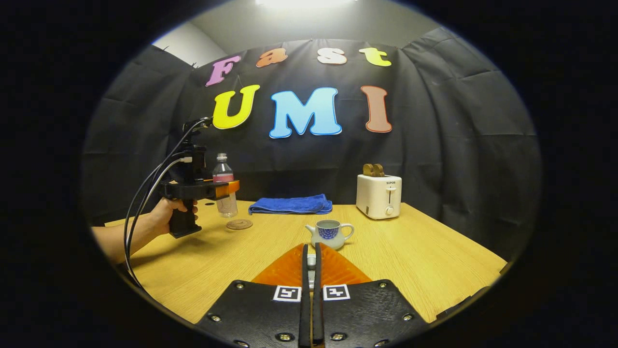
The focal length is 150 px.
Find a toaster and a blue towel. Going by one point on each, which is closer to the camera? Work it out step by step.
Toaster: at (378, 190), depth ≈ 46.6 cm
Blue towel: at (314, 204), depth ≈ 62.1 cm
Depths: 46.6 < 62.1
Closer to the camera: toaster
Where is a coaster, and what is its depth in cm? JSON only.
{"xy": [241, 224], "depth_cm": 45.7}
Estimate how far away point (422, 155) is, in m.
0.63
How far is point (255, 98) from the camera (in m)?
0.71
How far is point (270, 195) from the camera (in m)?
0.75
